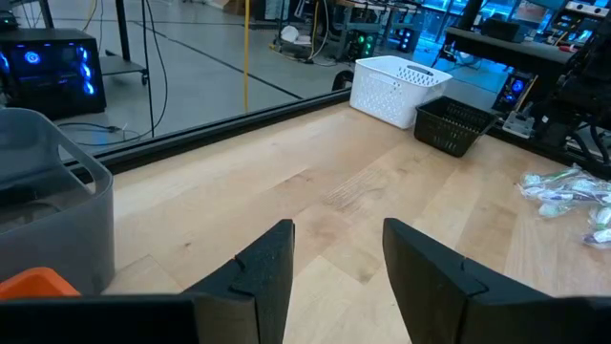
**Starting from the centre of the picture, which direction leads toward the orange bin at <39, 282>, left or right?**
left

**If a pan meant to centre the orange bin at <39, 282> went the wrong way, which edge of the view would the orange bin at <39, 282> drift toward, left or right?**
left

